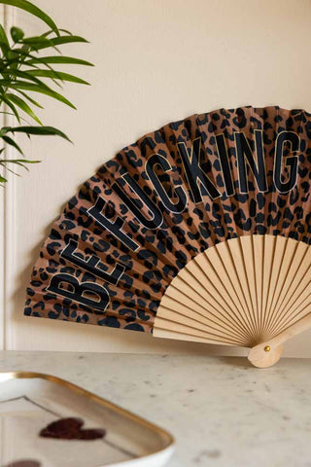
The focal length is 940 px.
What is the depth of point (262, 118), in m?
1.002
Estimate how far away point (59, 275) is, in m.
0.970
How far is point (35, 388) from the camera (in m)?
0.806
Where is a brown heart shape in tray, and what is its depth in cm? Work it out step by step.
Position in the image: (71, 430)
Edge pixels: (42, 429), (105, 432)
Apparent size = √((105 − 42)² + (432 − 429)²) = 63 px
Real size ≈ 4.7 cm
Depth = focal length × real size ÷ apparent size = 940 × 4.7 ÷ 63 = 70.1 cm
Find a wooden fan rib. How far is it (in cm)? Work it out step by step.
Position in the image: (267, 274)
Edge pixels: (263, 334), (270, 234)
Apparent size = √((270 − 263)² + (334 − 234)²) = 100 px
Real size ≈ 10.3 cm
Depth = focal length × real size ÷ apparent size = 940 × 10.3 ÷ 100 = 96.8 cm
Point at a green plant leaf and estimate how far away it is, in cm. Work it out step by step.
Position in the image: (59, 60)
Edge pixels: (26, 60), (93, 65)
Apparent size = √((93 − 26)² + (65 − 60)²) = 67 px
Real size ≈ 5.4 cm
Depth = focal length × real size ÷ apparent size = 940 × 5.4 ÷ 67 = 75.8 cm
